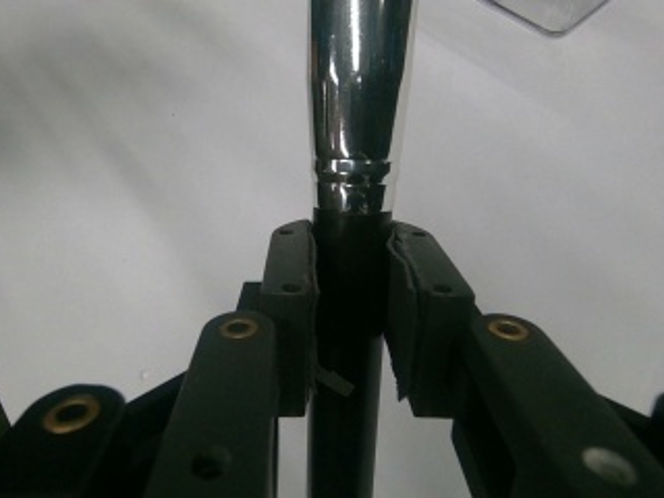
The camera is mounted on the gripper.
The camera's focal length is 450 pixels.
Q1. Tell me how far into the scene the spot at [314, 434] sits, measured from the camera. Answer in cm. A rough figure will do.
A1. 9

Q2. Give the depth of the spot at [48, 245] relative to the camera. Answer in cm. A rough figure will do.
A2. 21

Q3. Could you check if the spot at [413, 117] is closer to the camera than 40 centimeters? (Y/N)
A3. Y

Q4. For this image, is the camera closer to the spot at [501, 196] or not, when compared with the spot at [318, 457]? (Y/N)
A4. N

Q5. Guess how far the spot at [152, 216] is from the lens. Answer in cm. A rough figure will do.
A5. 21

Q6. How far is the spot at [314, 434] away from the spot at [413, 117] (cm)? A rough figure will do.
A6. 17

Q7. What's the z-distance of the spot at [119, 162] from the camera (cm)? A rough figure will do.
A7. 23

